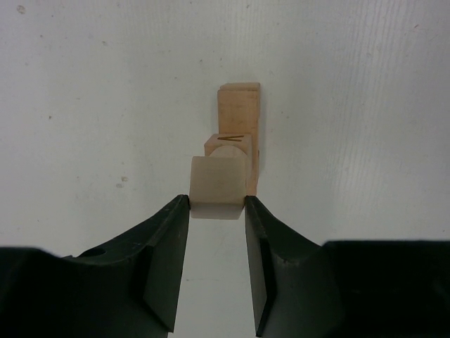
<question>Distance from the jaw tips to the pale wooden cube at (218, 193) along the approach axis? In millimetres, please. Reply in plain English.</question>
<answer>The forward distance from the fingertips along the gripper's pointing direction to the pale wooden cube at (218, 193) is 9 millimetres.</answer>
